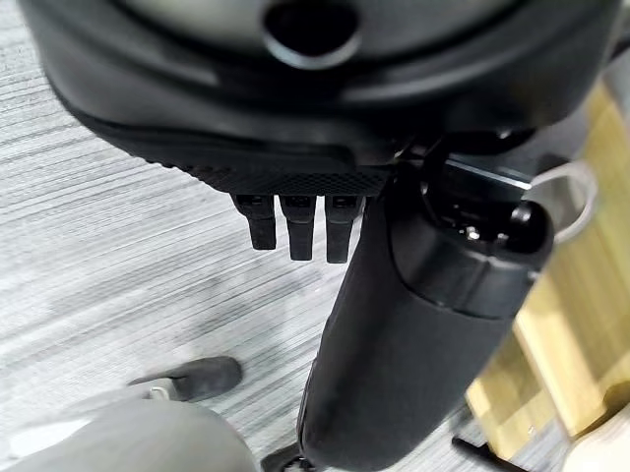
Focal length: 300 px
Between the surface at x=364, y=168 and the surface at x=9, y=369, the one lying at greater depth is the surface at x=9, y=369.
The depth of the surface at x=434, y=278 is 51 millimeters.
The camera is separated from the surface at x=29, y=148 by 472 millimeters.
